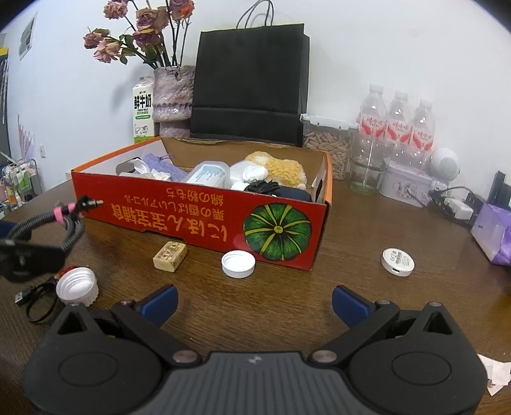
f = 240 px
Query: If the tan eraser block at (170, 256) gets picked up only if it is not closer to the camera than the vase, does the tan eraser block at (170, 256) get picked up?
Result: No.
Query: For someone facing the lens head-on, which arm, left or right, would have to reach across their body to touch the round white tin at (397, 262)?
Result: Right.
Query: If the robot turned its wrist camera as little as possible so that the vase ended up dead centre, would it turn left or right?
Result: Left.
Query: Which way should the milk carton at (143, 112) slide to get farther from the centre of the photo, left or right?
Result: Left.
